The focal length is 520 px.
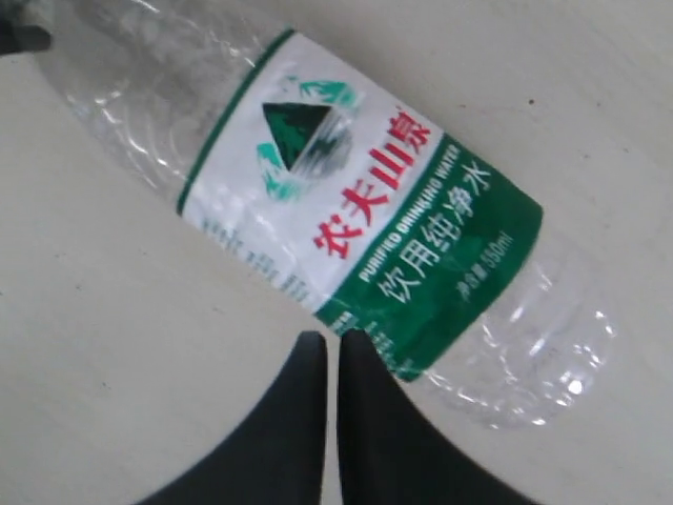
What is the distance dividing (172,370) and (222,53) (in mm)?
153

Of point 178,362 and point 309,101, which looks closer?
point 309,101

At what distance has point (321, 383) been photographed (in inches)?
3.63

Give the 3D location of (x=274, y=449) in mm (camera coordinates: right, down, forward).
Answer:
(-8, 30, 71)

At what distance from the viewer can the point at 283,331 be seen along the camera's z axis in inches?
8.89

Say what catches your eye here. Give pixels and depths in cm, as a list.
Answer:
- bottle [369, 209]: 15.1 cm

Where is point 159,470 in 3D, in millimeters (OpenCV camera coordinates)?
(-88, 120, 263)

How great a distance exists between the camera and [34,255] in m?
0.233

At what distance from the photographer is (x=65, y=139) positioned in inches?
8.37

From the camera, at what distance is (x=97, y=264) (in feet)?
0.754

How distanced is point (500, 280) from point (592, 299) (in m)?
0.061

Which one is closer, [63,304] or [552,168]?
[552,168]

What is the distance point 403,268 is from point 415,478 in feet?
0.304

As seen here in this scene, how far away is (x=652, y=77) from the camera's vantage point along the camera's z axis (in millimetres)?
168

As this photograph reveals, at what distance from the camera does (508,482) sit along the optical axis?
8.85 inches

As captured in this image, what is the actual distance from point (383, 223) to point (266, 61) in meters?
0.059

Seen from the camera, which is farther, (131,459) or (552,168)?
(131,459)

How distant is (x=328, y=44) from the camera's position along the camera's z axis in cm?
18.3
